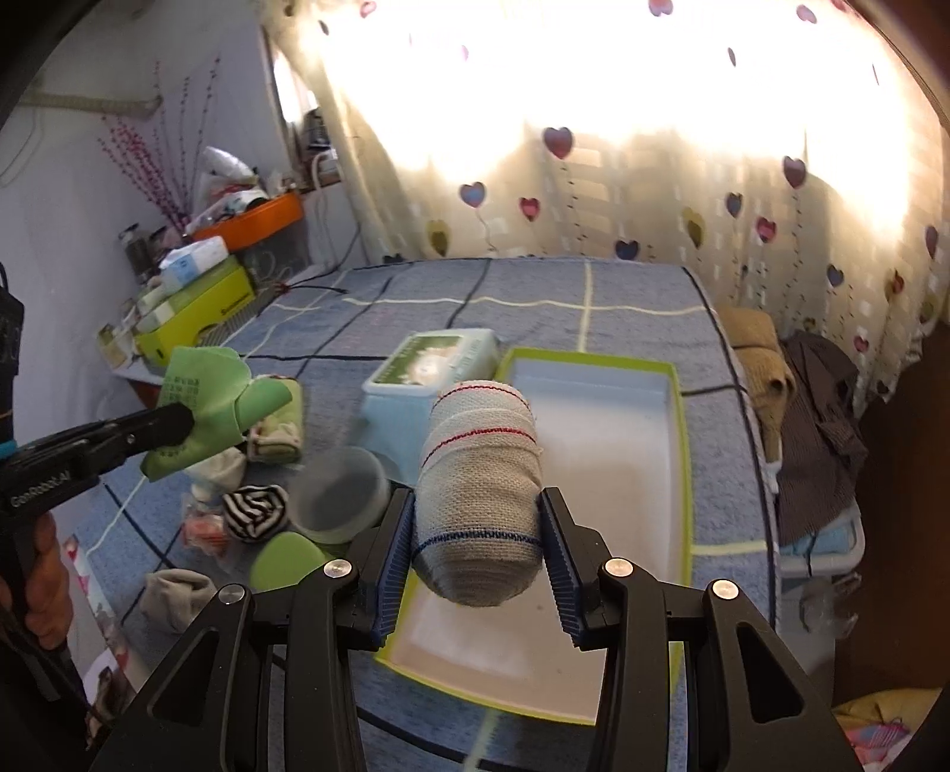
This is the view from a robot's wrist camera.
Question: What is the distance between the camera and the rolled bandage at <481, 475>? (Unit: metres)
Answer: 0.108 metres.

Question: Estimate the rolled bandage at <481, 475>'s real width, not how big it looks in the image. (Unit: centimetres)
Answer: 3.9 centimetres.

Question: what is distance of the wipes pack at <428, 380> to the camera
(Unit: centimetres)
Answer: 25.9 centimetres.

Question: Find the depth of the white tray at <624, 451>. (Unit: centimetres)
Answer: 27.1 centimetres.

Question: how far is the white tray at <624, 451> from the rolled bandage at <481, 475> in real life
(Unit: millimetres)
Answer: 201 millimetres.

